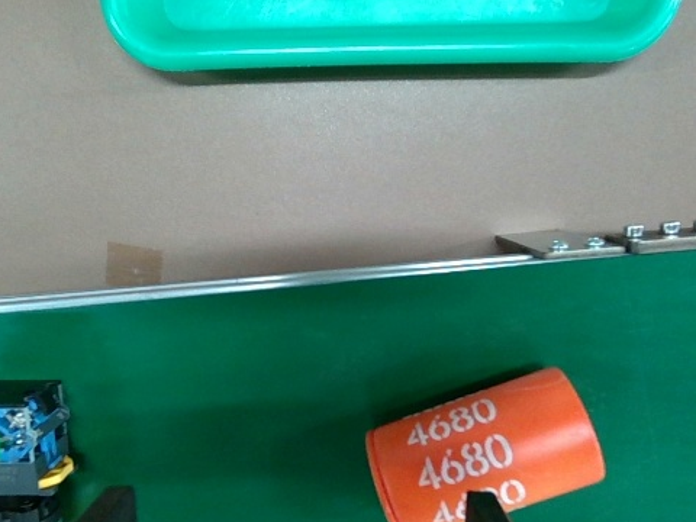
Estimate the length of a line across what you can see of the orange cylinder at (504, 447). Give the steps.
Real size ~ 8.3 cm
Opposite edges: (377, 490), (588, 419)
Apparent size = sqrt((588 - 377)**2 + (490 - 419)**2) = 223 px
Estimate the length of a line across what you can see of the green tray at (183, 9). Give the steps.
Real size ~ 24.8 cm
Opposite edges: (103, 10), (674, 10)
Apparent size = 674 - 103 = 571 px
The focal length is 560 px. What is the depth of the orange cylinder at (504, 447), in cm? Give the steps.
Distance from the camera = focal length * real size / apparent size = 560 * 8.3 / 223 = 20.8 cm
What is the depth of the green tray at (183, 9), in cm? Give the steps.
Distance from the camera = focal length * real size / apparent size = 560 * 24.8 / 571 = 24.3 cm
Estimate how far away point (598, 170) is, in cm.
28.0
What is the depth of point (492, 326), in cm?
22.8
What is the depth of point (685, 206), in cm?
28.3
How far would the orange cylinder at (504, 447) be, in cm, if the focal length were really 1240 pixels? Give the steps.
Distance from the camera = focal length * real size / apparent size = 1240 * 8.3 / 223 = 46.2 cm
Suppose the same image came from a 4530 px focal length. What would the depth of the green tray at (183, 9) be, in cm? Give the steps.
Distance from the camera = focal length * real size / apparent size = 4530 * 24.8 / 571 = 196.7 cm
